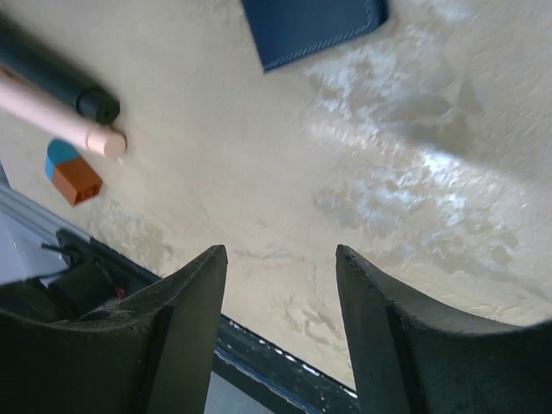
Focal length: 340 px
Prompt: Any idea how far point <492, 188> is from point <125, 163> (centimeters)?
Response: ~31.7 cm

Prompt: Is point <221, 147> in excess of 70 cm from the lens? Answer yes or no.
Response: no

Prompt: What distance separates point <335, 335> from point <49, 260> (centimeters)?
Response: ~52.0 cm

